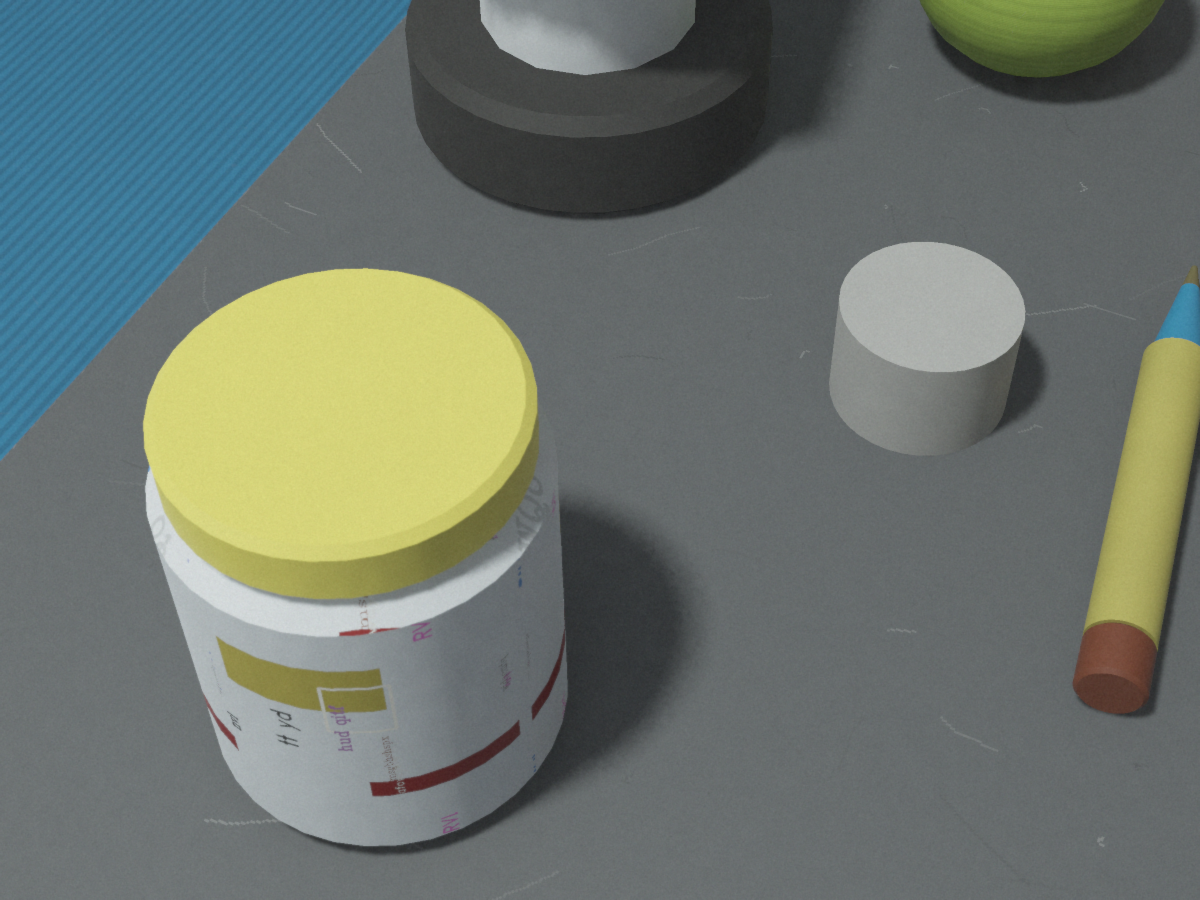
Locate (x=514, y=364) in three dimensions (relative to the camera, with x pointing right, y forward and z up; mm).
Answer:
(-16, 346, 16)

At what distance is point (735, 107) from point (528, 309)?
82 mm

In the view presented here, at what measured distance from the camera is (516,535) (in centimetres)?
34.2

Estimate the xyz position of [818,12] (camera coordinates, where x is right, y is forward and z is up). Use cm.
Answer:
(6.9, 58.4, 13.8)

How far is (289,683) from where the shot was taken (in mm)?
344

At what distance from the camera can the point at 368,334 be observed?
35.1 cm

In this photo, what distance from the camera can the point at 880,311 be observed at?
1.490ft

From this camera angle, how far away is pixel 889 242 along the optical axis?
515 mm

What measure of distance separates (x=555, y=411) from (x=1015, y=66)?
17.9 centimetres

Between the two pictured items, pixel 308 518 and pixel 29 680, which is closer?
pixel 308 518

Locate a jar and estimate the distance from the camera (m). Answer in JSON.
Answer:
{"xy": [364, 550], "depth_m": 0.319}

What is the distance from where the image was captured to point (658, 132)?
50.1 cm

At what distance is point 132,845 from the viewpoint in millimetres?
396

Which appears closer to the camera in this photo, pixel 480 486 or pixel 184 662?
pixel 480 486

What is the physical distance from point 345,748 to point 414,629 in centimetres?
4.0

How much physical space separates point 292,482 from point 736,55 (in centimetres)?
23.8

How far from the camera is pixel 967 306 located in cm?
45.5

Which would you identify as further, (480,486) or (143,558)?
(143,558)
